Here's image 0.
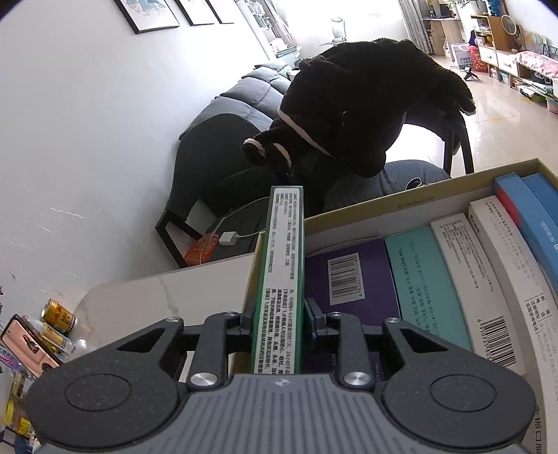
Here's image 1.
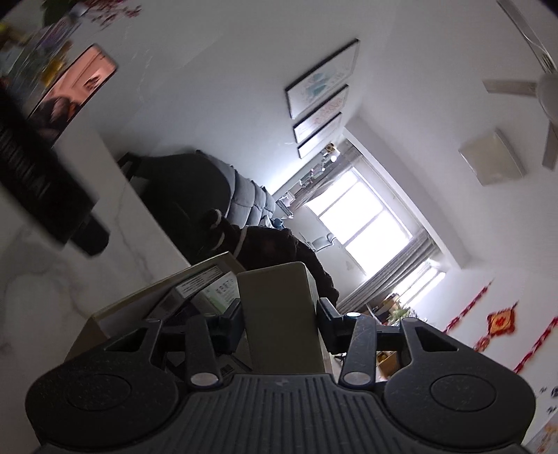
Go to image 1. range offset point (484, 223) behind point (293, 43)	149.9 cm.
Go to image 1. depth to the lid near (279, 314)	11.8 cm.
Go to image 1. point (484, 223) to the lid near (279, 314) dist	353.4 cm.
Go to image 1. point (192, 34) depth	62.8 cm.
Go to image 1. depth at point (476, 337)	215.3 cm.
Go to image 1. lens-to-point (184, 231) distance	113.5 cm.
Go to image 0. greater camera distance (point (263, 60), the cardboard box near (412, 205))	Point (263, 60).
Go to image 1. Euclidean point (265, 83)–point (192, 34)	67.9 cm.
